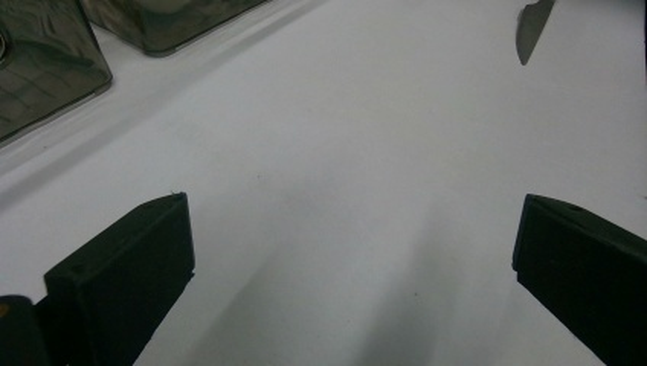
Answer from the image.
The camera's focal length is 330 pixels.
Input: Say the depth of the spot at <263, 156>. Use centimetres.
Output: 16 centimetres
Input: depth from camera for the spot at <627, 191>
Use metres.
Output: 0.17 metres
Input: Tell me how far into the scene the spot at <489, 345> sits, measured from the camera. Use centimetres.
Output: 12 centimetres
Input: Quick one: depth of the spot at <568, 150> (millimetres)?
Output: 186 millimetres
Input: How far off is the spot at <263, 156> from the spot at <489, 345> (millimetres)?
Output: 120 millimetres
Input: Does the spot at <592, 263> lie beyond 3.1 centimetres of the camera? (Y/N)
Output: Y
